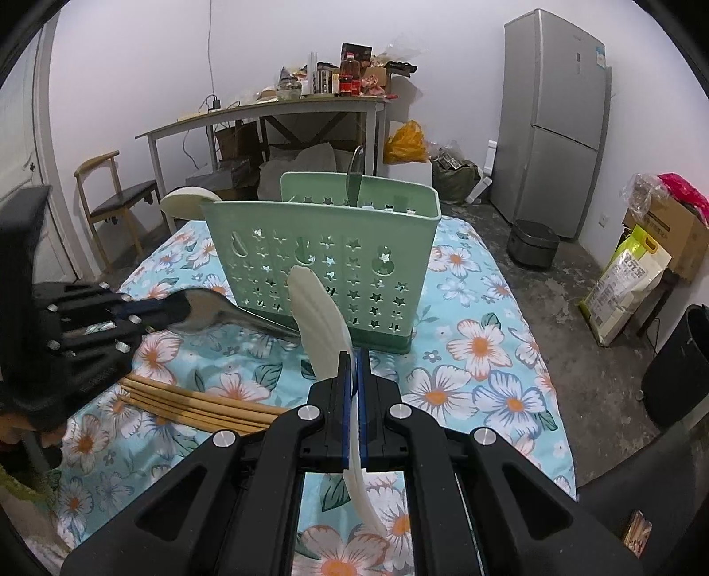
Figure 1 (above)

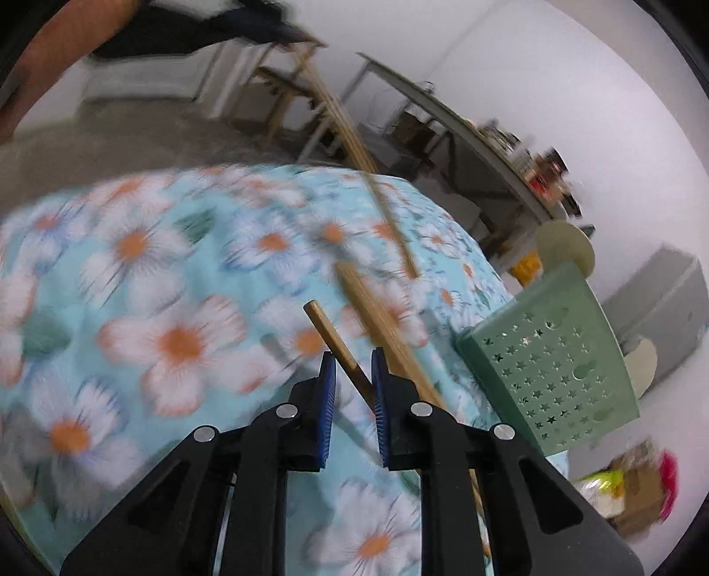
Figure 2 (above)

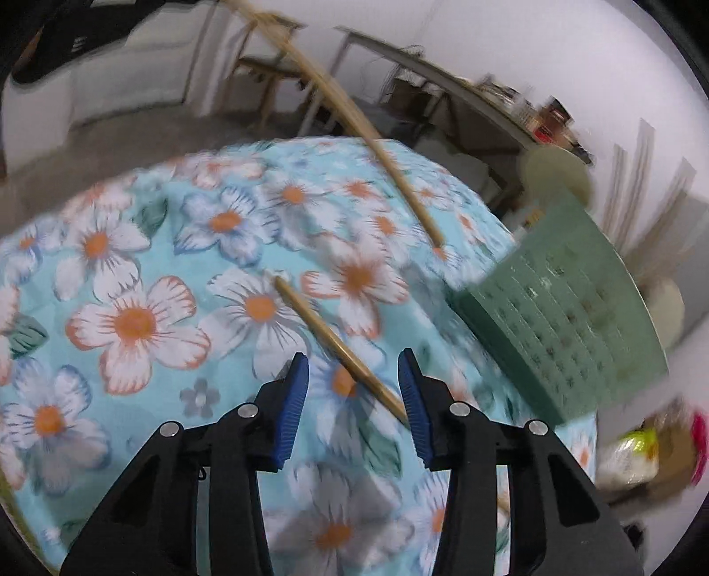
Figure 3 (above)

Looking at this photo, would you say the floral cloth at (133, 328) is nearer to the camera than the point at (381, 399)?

Yep.

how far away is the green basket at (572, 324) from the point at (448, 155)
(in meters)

1.370

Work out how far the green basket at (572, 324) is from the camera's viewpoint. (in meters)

0.159

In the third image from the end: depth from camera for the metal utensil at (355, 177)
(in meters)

0.194

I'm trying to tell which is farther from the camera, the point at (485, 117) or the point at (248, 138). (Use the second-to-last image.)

point at (485, 117)

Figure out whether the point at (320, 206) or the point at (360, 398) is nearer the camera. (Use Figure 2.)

point at (360, 398)

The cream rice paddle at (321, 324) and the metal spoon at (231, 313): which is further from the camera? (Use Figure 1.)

metal spoon

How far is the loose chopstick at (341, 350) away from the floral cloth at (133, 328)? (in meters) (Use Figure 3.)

0.109

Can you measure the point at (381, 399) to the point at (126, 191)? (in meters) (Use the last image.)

0.220

